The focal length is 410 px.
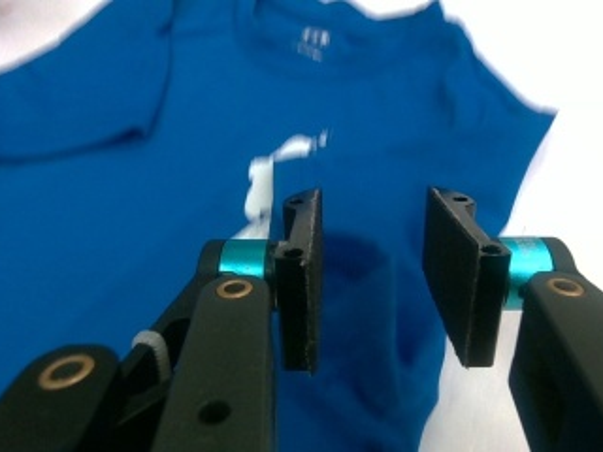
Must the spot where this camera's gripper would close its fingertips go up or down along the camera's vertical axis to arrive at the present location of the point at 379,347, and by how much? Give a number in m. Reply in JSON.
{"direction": "down", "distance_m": 0.031}

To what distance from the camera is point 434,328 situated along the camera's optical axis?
12.8 cm

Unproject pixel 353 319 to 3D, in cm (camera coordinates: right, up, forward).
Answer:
(1.7, -3.0, 13.3)

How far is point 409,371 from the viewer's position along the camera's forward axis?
0.391 ft

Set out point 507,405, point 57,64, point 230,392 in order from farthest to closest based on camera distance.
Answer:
point 57,64 > point 507,405 > point 230,392

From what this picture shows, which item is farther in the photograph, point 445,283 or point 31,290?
point 31,290

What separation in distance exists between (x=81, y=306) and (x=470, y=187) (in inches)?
6.48

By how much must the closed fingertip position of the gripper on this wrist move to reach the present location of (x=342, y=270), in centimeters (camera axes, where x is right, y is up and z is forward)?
(-0.3, -1.0, 3.8)

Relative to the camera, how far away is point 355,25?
0.728 ft

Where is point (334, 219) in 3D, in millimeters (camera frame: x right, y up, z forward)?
(14, 3, 163)

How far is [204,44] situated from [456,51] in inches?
5.67

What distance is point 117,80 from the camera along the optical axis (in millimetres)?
243

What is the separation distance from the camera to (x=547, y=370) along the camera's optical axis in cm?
6.2

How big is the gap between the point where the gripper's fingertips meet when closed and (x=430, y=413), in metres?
0.054

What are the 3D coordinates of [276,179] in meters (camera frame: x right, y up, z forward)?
(-0.011, 0.020, 0.183)

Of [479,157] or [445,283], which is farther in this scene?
[479,157]

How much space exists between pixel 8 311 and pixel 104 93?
0.126 metres

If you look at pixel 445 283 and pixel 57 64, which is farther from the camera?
pixel 57 64

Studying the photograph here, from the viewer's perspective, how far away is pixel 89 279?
178 mm

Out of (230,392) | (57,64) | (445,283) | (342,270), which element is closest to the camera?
(230,392)

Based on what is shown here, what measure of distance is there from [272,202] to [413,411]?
10.0 cm

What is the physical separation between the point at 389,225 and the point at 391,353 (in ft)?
0.173

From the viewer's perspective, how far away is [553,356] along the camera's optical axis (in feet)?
0.189

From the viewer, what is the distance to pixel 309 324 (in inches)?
3.27

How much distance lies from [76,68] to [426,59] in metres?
0.206

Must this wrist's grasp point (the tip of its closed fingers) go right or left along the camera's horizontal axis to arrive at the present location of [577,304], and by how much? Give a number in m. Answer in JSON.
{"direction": "right", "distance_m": 0.027}

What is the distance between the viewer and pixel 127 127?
21.9 cm
